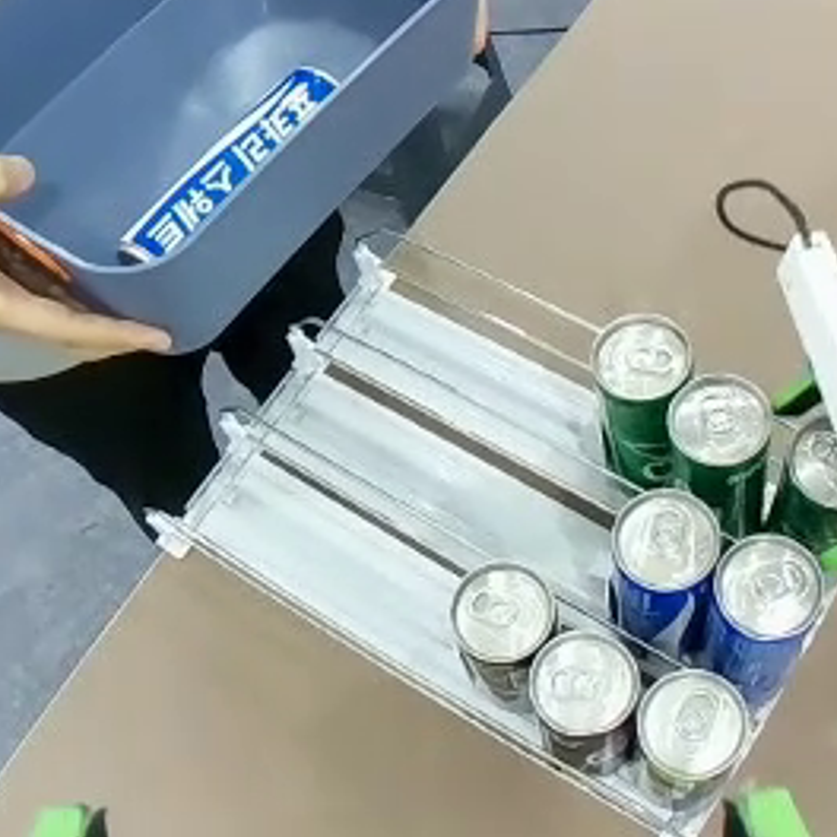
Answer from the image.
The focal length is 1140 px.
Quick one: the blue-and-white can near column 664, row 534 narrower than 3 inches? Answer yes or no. Yes
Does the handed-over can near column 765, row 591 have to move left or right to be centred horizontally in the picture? left
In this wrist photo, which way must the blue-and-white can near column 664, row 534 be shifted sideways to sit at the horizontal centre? left
